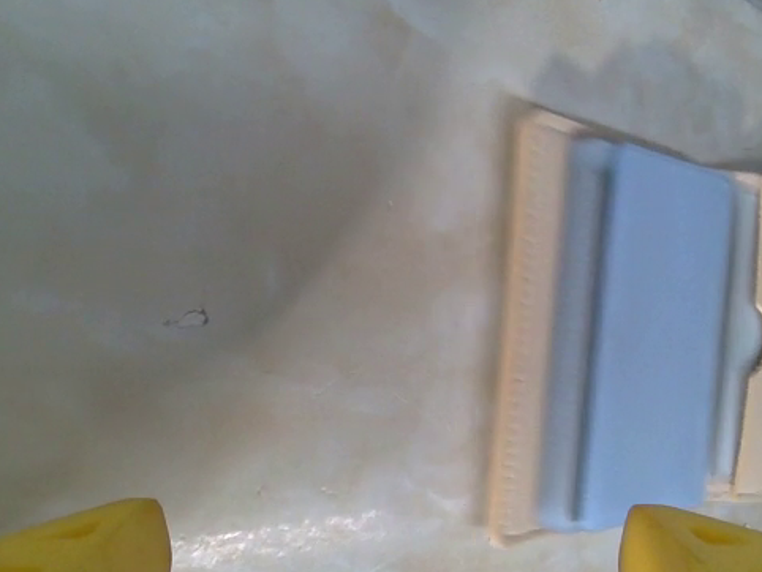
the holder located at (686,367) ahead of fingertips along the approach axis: 8.1 centimetres
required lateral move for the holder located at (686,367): right
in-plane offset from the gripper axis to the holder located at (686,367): right by 8.3 centimetres; down by 2.0 centimetres
